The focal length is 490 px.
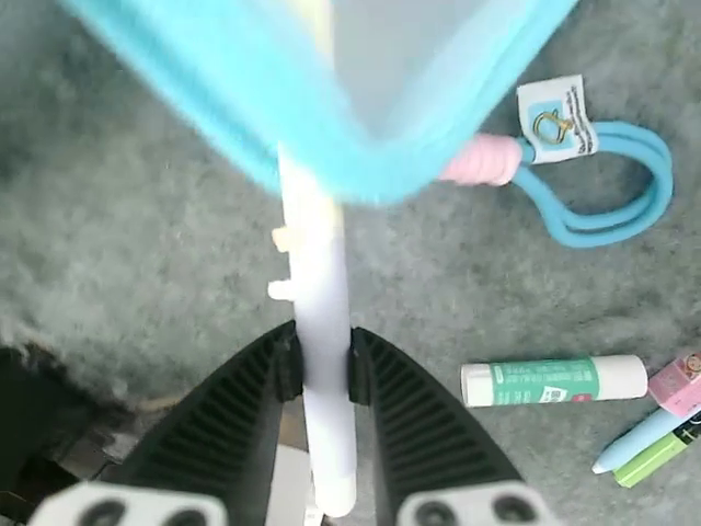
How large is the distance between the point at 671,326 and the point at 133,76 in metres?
0.253

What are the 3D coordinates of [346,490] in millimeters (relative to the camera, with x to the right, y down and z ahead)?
(-4, 71, 154)

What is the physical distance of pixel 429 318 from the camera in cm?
23.0

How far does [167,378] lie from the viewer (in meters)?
0.248

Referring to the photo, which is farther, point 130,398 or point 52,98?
point 130,398

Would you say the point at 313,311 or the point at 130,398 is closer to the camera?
the point at 313,311

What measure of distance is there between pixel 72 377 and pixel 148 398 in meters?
0.037

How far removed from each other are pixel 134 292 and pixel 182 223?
0.143 ft

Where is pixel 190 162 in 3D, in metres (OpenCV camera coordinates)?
(-0.068, -0.040, 0.198)

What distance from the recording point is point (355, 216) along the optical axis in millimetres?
208

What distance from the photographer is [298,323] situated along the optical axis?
0.126 meters

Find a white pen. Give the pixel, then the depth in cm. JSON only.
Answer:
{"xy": [311, 247], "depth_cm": 11.4}

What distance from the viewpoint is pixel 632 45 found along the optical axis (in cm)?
18.0

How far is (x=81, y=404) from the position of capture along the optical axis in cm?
25.2

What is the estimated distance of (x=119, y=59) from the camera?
181mm

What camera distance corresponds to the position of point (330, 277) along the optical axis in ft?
0.389

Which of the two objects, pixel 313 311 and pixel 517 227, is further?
pixel 517 227
